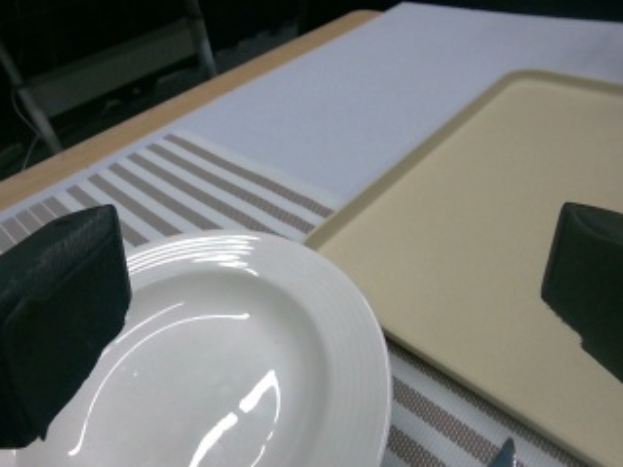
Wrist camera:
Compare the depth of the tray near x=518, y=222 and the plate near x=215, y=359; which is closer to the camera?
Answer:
plate
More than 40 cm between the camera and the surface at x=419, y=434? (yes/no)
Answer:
no
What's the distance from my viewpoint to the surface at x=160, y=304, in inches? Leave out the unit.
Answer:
10.4
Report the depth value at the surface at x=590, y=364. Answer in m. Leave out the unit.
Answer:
0.224
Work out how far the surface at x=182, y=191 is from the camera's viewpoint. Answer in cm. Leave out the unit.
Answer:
38.1
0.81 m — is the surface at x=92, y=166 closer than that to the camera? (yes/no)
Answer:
yes
